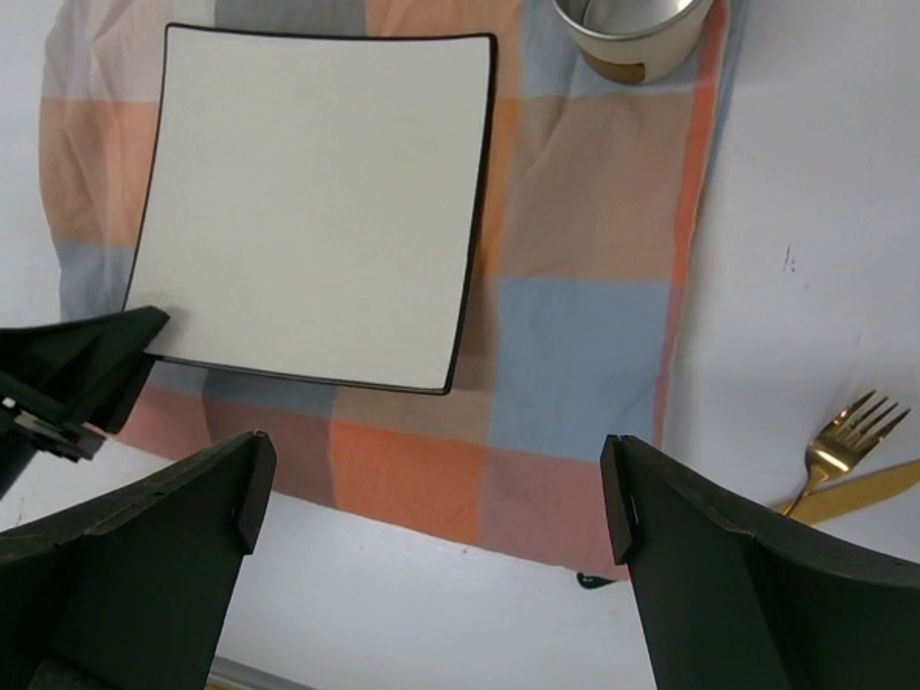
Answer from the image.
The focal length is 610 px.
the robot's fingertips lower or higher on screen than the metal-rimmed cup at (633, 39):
Lower
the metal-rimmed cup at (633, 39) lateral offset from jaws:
Right 8.1 centimeters
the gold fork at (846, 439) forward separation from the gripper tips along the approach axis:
9.7 centimeters
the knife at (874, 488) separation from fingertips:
28.4 centimeters
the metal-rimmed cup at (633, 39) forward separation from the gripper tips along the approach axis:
20.0 centimeters
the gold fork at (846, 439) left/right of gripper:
Right
